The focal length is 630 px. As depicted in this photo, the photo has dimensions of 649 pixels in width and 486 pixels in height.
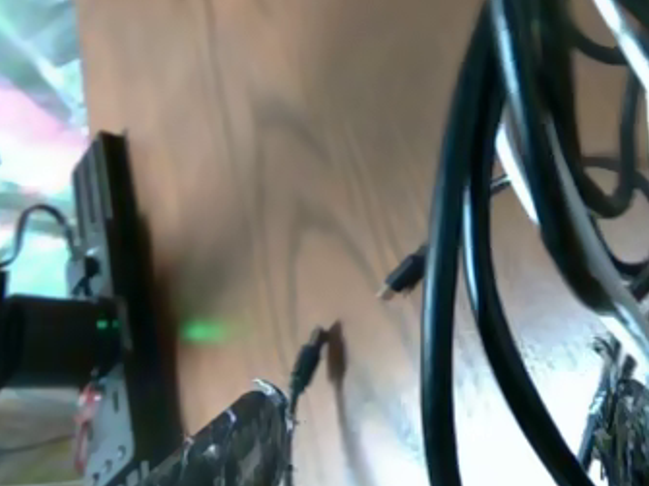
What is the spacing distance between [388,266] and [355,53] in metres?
0.13

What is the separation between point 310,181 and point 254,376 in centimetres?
12.0

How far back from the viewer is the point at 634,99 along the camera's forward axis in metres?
0.23

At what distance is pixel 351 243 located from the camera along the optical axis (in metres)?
0.34

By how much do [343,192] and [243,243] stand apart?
0.10 meters

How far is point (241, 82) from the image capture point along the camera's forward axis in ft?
1.51

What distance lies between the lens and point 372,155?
0.34 m

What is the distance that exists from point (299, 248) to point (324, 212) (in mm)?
28

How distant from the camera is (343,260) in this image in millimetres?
341

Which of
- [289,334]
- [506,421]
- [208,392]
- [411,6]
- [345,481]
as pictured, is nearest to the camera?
[506,421]

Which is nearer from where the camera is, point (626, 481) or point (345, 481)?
point (626, 481)

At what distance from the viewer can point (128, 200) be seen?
555mm

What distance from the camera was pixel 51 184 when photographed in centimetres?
113.1

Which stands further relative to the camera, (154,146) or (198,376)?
(154,146)

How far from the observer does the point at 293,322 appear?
0.37m

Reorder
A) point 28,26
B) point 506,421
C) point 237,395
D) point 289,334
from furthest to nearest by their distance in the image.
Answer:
point 28,26 → point 237,395 → point 289,334 → point 506,421

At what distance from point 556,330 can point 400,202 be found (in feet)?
0.36

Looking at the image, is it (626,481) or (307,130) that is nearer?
(626,481)

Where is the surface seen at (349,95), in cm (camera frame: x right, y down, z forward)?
(1.6, -8.5, 36.4)

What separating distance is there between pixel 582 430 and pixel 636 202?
8.8 centimetres

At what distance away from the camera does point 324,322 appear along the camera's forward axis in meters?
0.34

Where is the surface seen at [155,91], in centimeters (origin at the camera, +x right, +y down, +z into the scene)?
(-14.2, -13.1, 56.7)

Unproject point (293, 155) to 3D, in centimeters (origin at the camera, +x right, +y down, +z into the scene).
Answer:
(-1.7, -5.4, 39.6)
